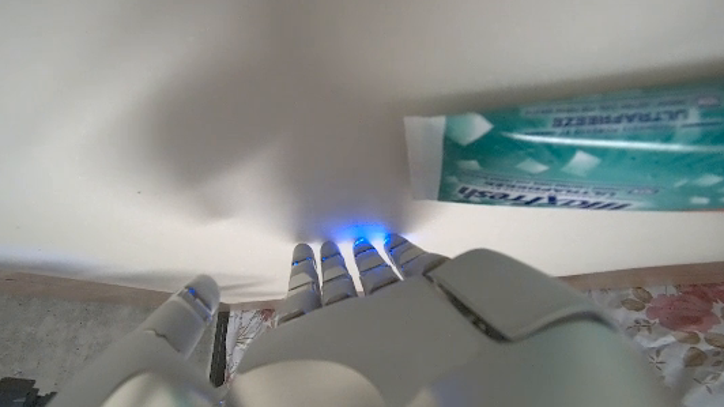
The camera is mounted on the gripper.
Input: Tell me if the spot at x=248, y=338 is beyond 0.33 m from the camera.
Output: yes
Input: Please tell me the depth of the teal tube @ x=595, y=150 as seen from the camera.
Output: The teal tube @ x=595, y=150 sits about 0.077 m away.
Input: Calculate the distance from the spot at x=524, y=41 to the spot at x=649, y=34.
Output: ~0.024 m
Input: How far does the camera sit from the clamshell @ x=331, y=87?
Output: There isn't a clamshell in this view.
